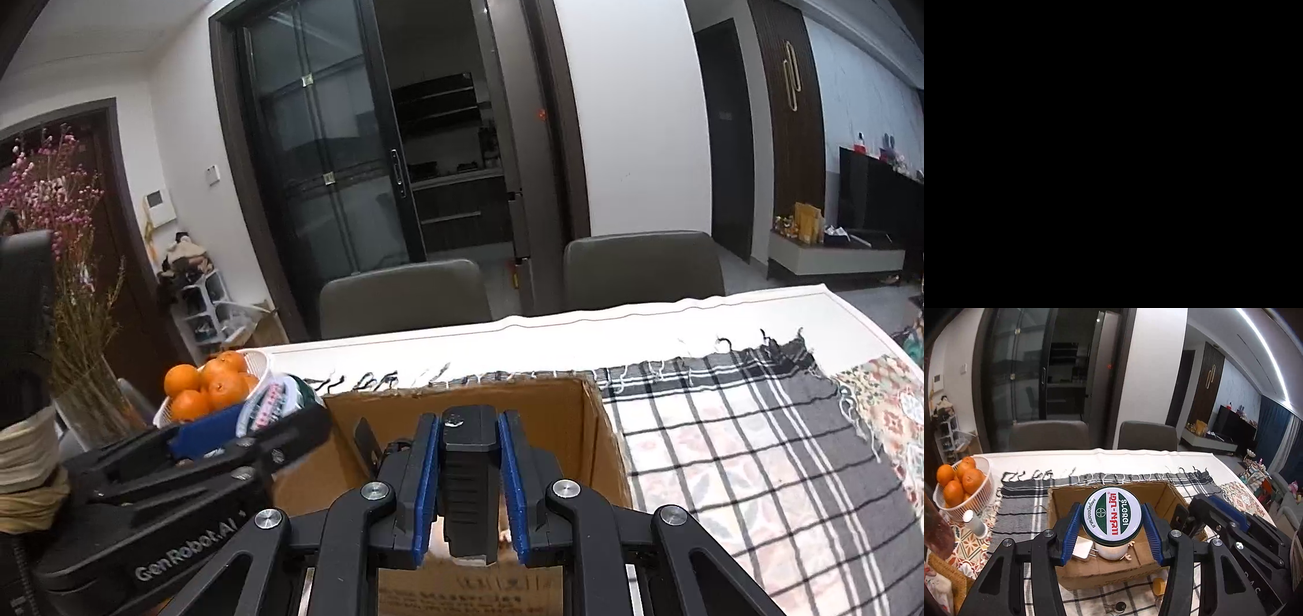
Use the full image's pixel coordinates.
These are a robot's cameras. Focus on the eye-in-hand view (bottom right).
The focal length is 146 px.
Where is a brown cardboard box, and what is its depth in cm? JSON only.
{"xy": [1173, 497], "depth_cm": 27.0}
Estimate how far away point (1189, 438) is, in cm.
243.8
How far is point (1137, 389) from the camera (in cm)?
126.6
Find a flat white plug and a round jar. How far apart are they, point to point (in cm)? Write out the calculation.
Flat white plug: pixel (1082, 550), depth ≈ 25.1 cm
Round jar: pixel (1112, 517), depth ≈ 10.4 cm
Difference across the image ≈ 13.7 cm
Depth difference = 25.1 - 10.4 = 14.7 cm
Distance = √(difference across the image² + depth difference²) = √(13.7² + 14.7²) = 20.1 cm
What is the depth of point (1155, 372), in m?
1.18
